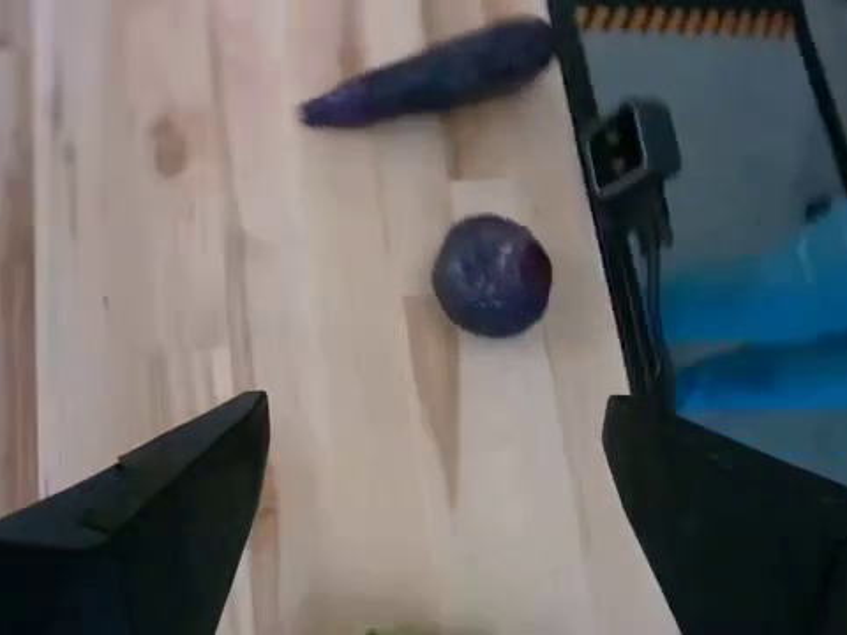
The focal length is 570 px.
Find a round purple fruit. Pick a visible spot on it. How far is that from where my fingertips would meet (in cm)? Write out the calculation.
Where the fingertips would meet: at (450, 422), depth ≈ 11.0 cm
Round purple fruit: at (493, 276), depth ≈ 27.9 cm
Ahead = object depth - fingertip depth = 27.9 - 11.0 = 16.9 cm
Right of the fingertips ≈ 3.6 cm
Down from the fingertips ≈ -4.2 cm
Straight-line distance = √(ahead² + right² + down²) = √(16.9² + 3.6² + (-4.2)²) = 17.8 cm
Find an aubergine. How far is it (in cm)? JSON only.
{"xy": [429, 80], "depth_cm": 32.3}
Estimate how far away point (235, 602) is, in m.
0.265
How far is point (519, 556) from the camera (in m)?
0.304
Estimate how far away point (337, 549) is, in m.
0.282
